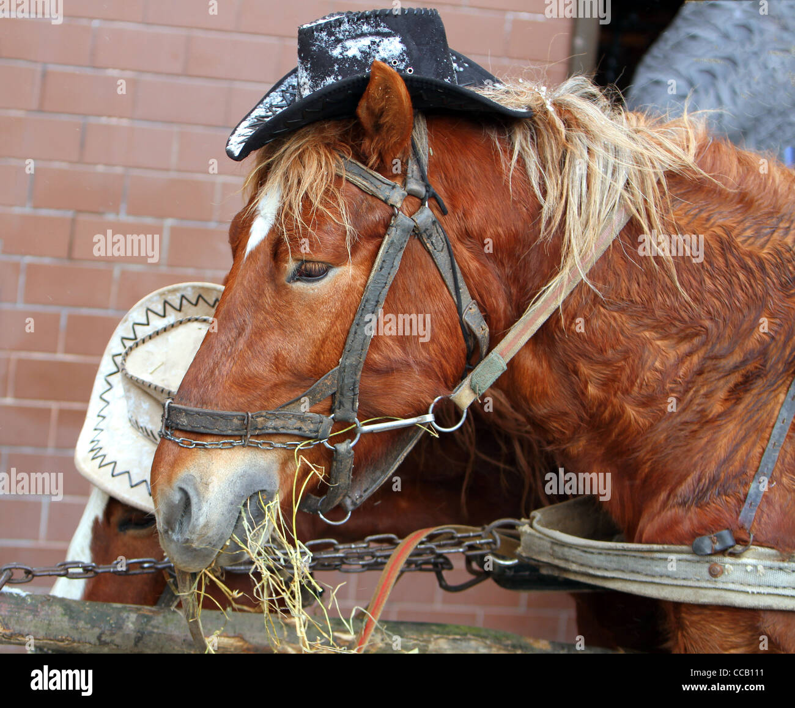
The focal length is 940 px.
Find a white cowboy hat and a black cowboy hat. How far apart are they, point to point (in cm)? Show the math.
White cowboy hat: pixel (142, 387), depth ≈ 132.4 cm
Black cowboy hat: pixel (350, 65), depth ≈ 108.0 cm
Difference in the image plane ≈ 48.6 cm
Depth difference = 132.4 - 108.0 = 24.4 cm
Distance = sqrt(difference in the image plane^2 + depth difference^2) = sqrt(48.6^2 + 24.4^2) = 54.4 cm
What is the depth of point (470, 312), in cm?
107.4
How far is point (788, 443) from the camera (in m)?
1.055
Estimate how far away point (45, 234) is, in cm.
176.9
